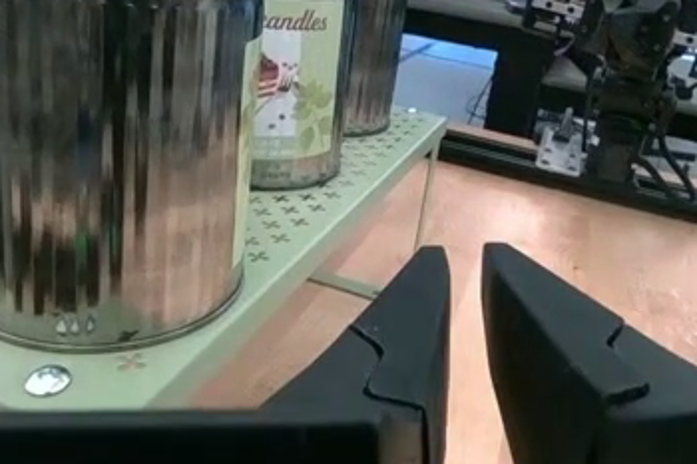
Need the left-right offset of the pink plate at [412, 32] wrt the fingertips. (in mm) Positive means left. not visible
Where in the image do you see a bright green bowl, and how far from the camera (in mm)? can't see any bright green bowl
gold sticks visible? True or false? false
